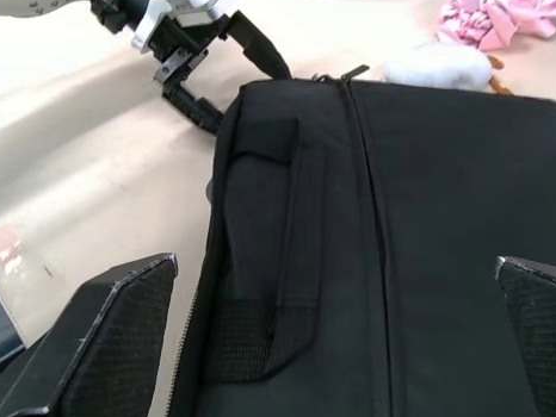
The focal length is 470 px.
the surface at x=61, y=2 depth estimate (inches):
14.9
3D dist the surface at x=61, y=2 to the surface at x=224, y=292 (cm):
28.5
